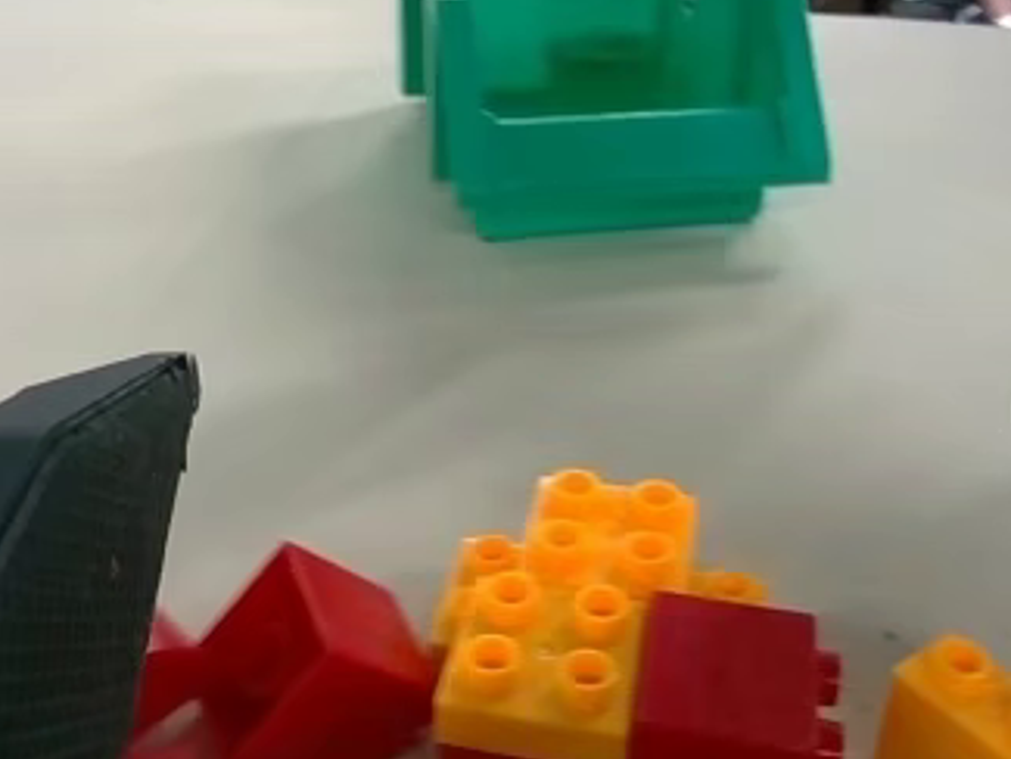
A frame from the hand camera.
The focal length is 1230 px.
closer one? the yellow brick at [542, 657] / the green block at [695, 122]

the yellow brick

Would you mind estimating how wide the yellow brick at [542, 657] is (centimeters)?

approx. 3.1 centimeters

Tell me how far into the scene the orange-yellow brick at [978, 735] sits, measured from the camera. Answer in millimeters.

approx. 197 millimeters

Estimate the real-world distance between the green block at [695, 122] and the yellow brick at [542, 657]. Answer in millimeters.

approx. 226 millimeters

